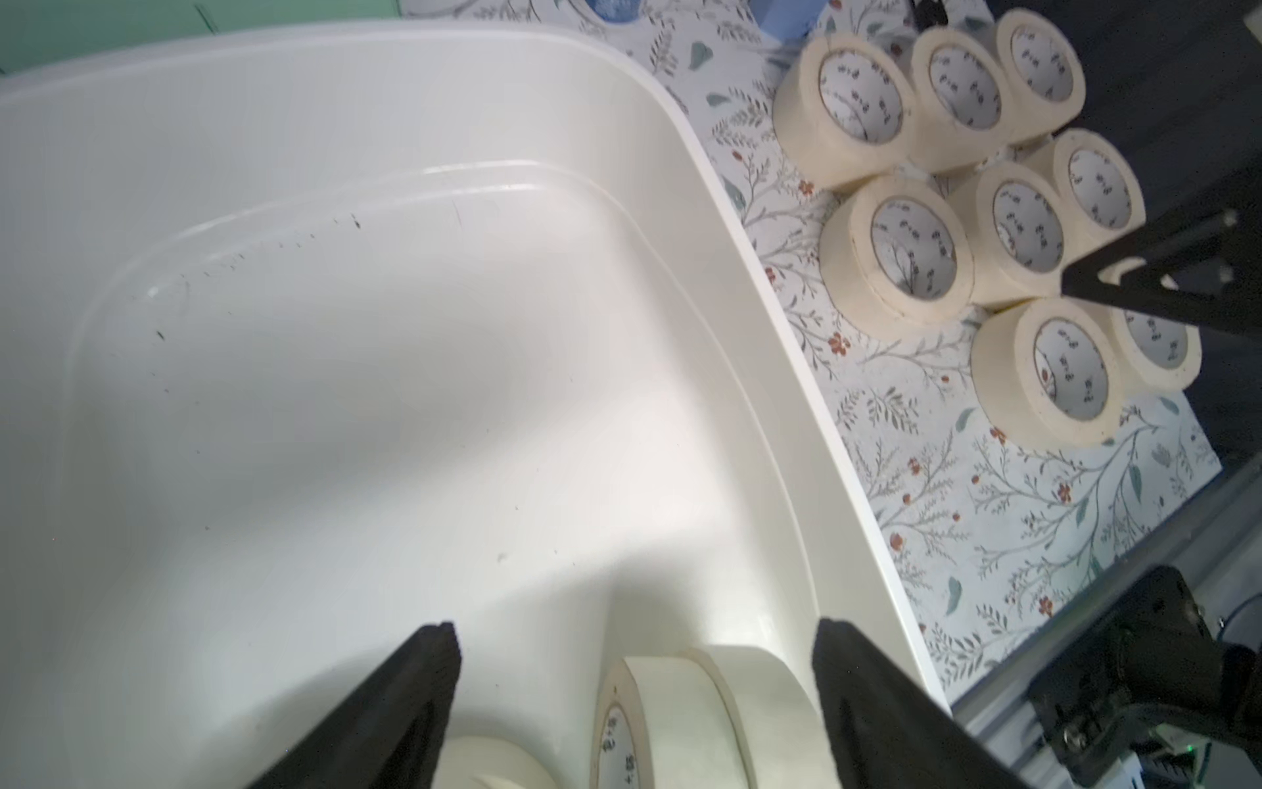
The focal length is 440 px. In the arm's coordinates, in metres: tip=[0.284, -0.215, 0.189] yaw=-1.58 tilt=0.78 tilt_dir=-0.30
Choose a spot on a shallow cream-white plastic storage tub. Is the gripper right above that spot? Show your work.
Shallow cream-white plastic storage tub: pixel (405, 371)
Where the gripper would land: (550, 572)
Gap right in the picture ≈ -0.087 m
Gap up in the picture ≈ 0.104 m
Picture right, in the arm's axes = (cos(yaw), sin(yaw)) = (cos(-1.58), sin(-1.58)) = (-0.009, -1.000)
Picture up, in the arm's axes = (-sin(yaw), cos(yaw)) = (1.000, -0.009)
Move = gap right × picture right + gap up × picture up = -0.087 × (-0.009, -1.000) + 0.104 × (1.000, -0.009) = (0.105, 0.086) m
New position = tip + move = (0.284, -0.215) + (0.105, 0.086) = (0.389, -0.129) m
Distance to move = √(0.105² + 0.086²) = 0.136 m
Lined up (within 0.02 m)? 0.136 ≥ 0.02, so no
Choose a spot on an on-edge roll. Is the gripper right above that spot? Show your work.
On-edge roll: pixel (843, 110)
Where the gripper would land: (550, 572)
Gap right in the picture ≈ 0.228 m
Gap up in the picture ≈ 0.337 m
Picture right, in the arm's axes = (cos(yaw), sin(yaw)) = (cos(-1.58), sin(-1.58)) = (-0.009, -1.000)
Picture up, in the arm's axes = (-sin(yaw), cos(yaw)) = (1.000, -0.009)
Move = gap right × picture right + gap up × picture up = 0.228 × (-0.009, -1.000) + 0.337 × (1.000, -0.009) = (0.335, -0.231) m
New position = tip + move = (0.284, -0.215) + (0.335, -0.231) = (0.619, -0.446) m
Distance to move = √(0.335² + (-0.231)²) = 0.407 m
Lined up (within 0.02 m)? 0.407 ≥ 0.02, so no
